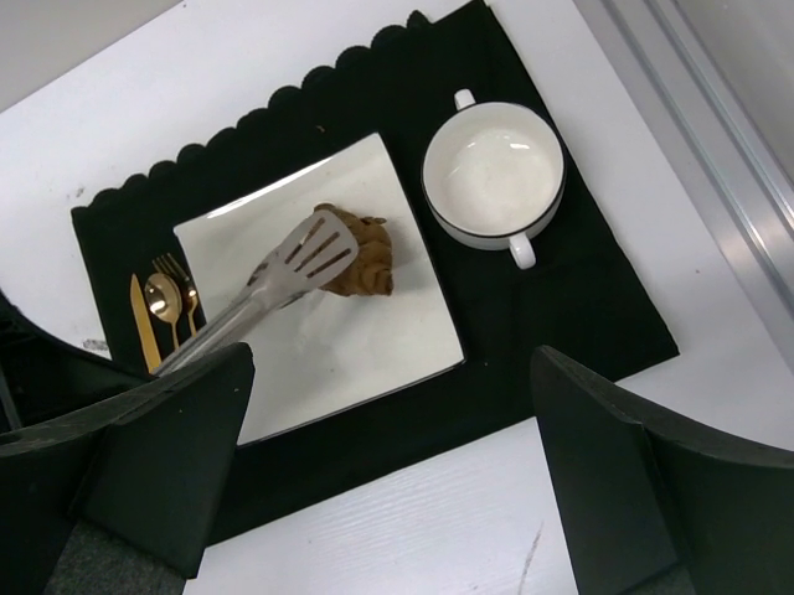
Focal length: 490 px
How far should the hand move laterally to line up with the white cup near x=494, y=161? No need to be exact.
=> Should be 3 inches to the right.
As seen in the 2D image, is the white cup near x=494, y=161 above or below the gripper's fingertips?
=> The white cup near x=494, y=161 appears above the gripper's fingertips in the 2D image.
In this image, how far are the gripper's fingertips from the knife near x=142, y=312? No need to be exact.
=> Looks like 16 inches.
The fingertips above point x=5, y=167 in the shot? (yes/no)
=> No.
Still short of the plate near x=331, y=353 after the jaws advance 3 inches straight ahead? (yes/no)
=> yes
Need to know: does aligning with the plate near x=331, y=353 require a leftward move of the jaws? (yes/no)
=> yes
